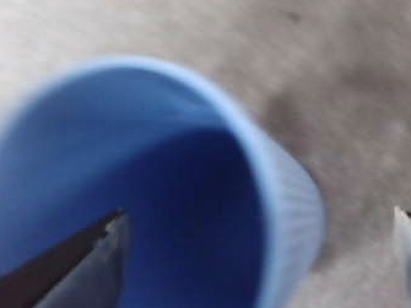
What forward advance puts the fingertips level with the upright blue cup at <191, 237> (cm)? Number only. 7.1
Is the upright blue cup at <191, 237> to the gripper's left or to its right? left
